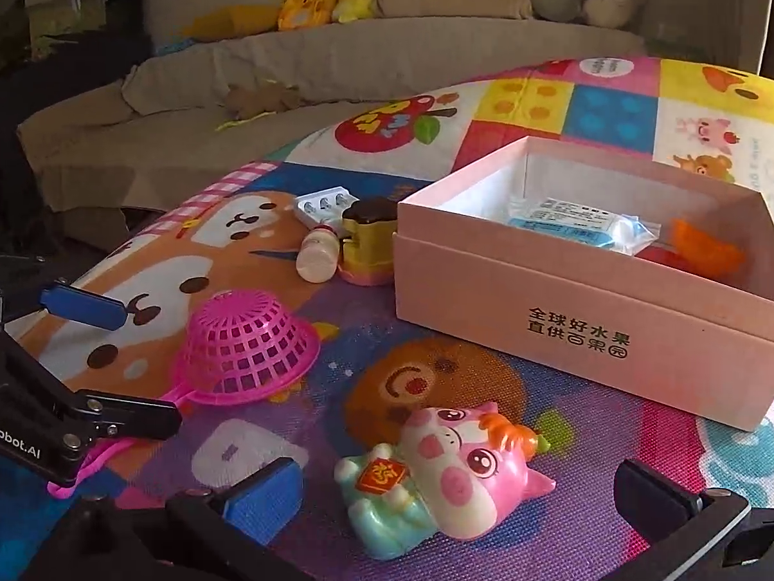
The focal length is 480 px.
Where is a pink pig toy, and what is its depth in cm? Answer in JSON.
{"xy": [456, 473], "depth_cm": 12.6}
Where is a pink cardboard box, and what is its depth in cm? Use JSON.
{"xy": [709, 349], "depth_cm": 19.0}
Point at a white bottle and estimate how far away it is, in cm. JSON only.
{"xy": [320, 249], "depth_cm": 28.7}
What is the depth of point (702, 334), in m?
0.19
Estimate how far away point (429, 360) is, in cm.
24.1
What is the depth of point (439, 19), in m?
1.11
